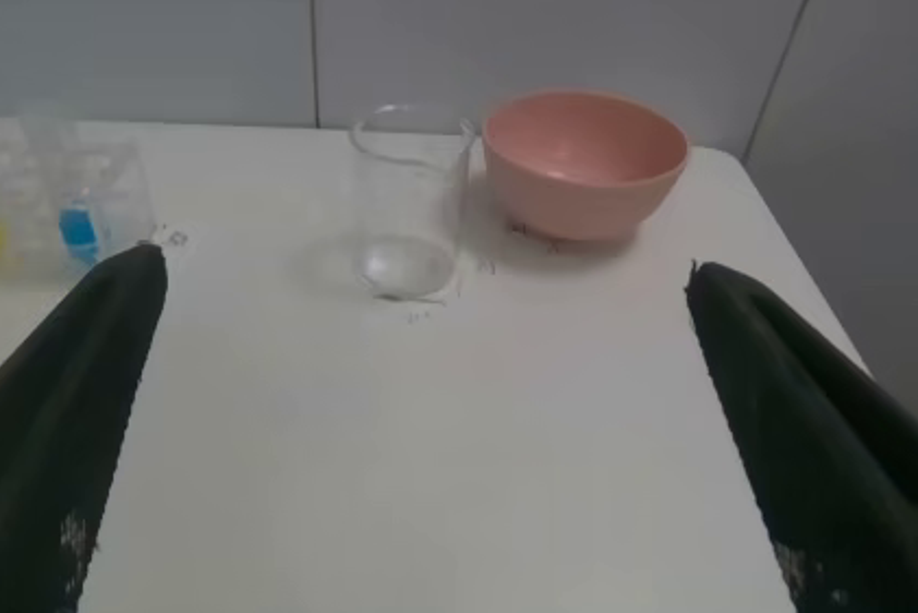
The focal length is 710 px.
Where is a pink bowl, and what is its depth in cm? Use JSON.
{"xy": [583, 149], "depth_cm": 57.1}
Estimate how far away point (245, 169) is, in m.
0.62
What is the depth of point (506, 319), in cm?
46.9
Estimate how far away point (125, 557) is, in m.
0.34
